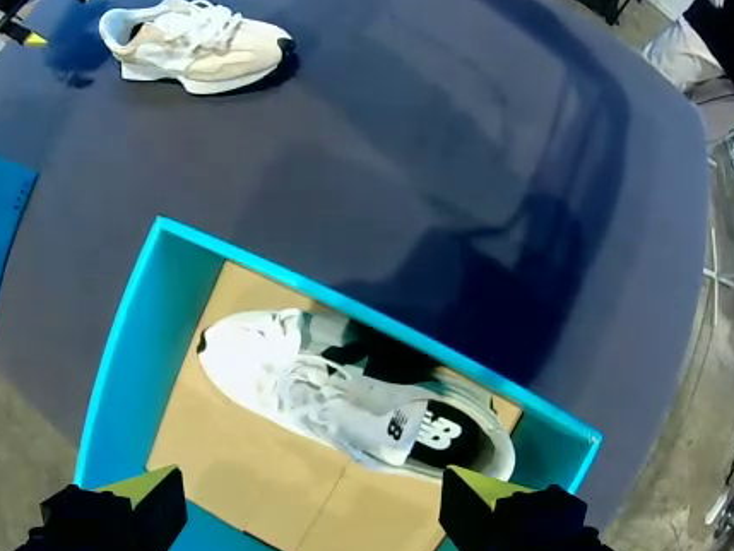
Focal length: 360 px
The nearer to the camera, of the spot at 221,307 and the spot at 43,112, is the spot at 221,307.
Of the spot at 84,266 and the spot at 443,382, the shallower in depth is the spot at 443,382.
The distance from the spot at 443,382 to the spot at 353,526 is 199 millimeters.
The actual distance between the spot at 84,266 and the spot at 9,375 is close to 262 millimeters.
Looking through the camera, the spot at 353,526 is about 324 millimeters away.
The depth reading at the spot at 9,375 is 350 millimeters.
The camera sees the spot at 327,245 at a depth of 372 millimeters.
